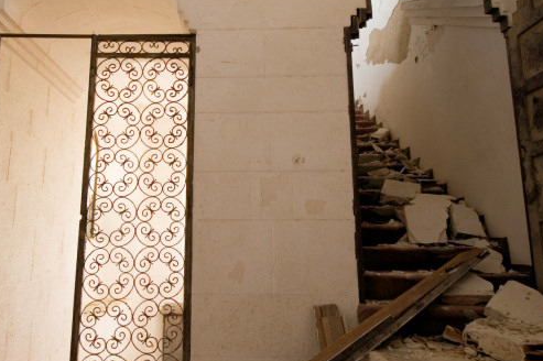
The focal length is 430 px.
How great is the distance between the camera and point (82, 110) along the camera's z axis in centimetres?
478

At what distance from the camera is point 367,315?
2761 millimetres

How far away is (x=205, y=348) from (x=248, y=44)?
81.2 inches

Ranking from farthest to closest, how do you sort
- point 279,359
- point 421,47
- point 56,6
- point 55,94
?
point 421,47
point 55,94
point 56,6
point 279,359

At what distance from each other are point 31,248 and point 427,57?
4.68 meters

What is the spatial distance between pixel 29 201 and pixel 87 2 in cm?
182

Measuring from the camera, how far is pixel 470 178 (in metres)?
4.21

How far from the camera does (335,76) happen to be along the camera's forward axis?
120 inches

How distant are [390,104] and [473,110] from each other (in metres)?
2.44

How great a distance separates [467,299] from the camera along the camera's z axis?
114 inches

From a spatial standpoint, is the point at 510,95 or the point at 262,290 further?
the point at 510,95

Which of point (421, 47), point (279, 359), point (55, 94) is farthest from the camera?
point (421, 47)

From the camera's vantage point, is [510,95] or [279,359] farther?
[510,95]

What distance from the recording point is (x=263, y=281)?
282cm

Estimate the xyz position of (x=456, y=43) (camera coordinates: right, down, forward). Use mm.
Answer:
(1834, -1378, 4428)

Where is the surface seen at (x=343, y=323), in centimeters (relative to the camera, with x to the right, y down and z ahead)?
(41, 82, 261)

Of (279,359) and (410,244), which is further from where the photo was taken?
(410,244)

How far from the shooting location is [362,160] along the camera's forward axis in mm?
5499

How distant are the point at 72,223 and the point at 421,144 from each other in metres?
4.21

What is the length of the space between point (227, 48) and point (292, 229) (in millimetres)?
1355

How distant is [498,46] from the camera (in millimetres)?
3719

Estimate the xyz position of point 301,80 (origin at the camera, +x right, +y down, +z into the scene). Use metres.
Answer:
(0.20, -0.70, 3.05)

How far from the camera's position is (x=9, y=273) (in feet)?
11.3
